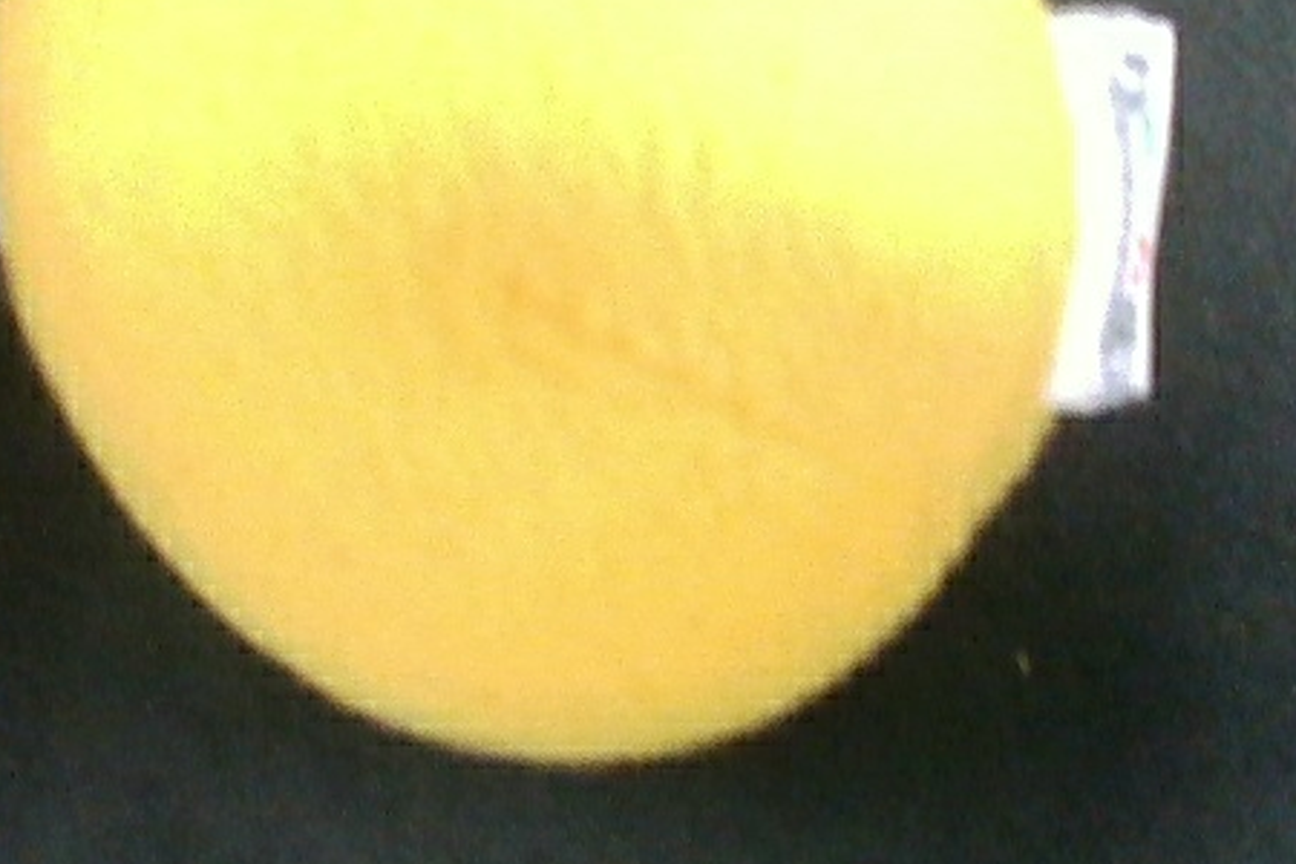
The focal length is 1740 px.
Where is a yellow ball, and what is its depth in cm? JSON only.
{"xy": [540, 272], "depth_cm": 8.6}
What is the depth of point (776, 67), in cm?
8.8
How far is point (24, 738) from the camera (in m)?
0.147
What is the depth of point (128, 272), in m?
0.093
